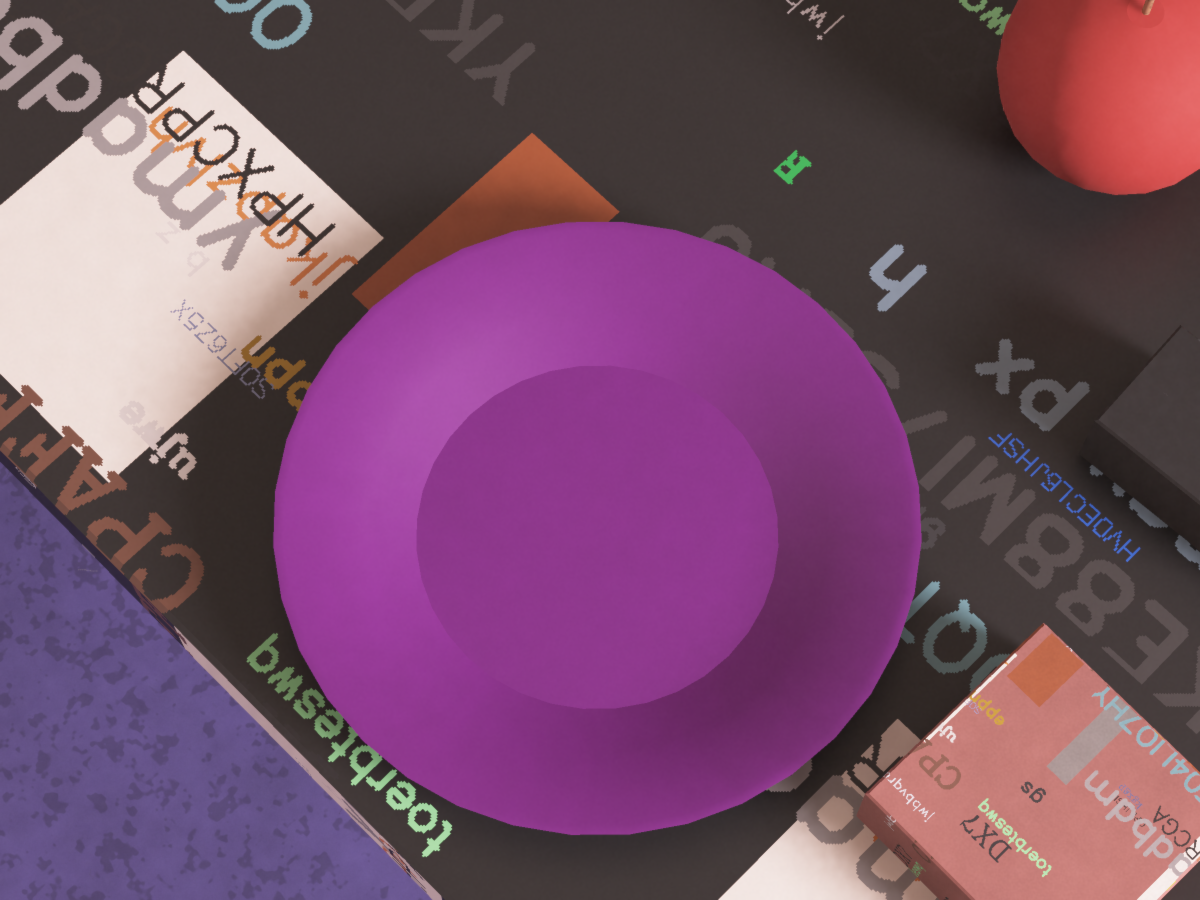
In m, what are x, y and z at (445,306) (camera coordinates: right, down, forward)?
(-0.048, -0.045, 0.869)

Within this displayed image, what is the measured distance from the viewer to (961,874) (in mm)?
794

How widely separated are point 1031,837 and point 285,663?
22.9 cm

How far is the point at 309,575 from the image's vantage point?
2.746ft

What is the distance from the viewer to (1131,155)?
0.850 metres

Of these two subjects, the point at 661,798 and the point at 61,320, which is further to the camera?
the point at 61,320

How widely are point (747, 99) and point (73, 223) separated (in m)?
0.222

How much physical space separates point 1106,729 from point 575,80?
276 mm

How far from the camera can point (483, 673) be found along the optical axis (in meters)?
0.840

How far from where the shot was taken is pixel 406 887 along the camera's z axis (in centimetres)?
155.3

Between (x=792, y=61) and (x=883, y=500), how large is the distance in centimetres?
16.2

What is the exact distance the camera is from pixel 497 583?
33.49 inches

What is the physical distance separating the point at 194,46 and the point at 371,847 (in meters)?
0.734

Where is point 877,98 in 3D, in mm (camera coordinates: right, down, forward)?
(91, -115, 913)

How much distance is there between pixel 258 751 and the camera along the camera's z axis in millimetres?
1579

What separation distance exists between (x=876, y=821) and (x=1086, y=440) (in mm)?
138

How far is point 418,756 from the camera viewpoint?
81.7cm

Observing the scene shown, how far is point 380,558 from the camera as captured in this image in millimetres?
848

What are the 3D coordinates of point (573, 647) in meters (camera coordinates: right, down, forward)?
(-0.008, 0.060, 0.844)
